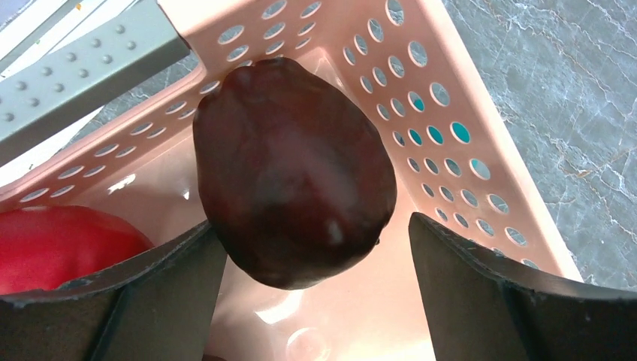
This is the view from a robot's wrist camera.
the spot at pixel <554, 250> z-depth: 11.2 cm
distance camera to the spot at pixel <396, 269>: 18.3 cm
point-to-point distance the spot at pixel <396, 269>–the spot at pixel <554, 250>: 8.5 cm
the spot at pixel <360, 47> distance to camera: 13.6 cm
